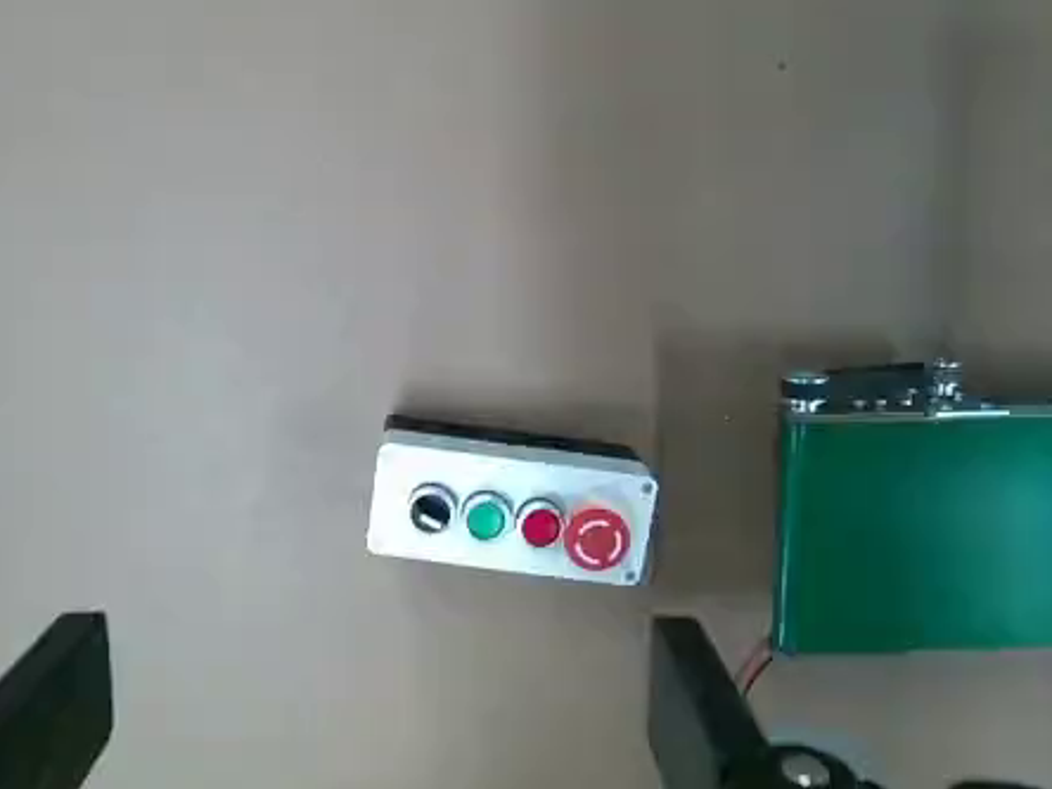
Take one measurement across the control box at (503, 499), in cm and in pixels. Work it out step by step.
Physical size ≈ 17.0 cm
Opposite edges: (376, 483), (653, 519)
Size in the image = √((653 - 376)² + (519 - 483)²) = 279 px
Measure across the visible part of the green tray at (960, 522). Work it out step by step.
Physical size ≈ 15.8 cm
Opposite edges: (982, 403), (982, 648)
Size in the image = 648 - 403 = 245 px
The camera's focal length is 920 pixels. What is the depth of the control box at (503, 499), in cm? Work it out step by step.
Distance from the camera = focal length × physical size / size in the image = 920 × 17.0 / 279 = 56.1 cm
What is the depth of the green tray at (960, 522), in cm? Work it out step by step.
Distance from the camera = focal length × physical size / size in the image = 920 × 15.8 / 245 = 59.3 cm
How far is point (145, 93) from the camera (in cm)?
57.9
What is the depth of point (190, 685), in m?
0.648
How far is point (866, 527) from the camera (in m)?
0.567
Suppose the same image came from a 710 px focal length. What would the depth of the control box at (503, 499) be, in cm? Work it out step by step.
Distance from the camera = focal length × physical size / size in the image = 710 × 17.0 / 279 = 43.3 cm
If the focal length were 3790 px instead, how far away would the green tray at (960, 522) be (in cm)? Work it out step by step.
Distance from the camera = focal length × physical size / size in the image = 3790 × 15.8 / 245 = 244.4 cm
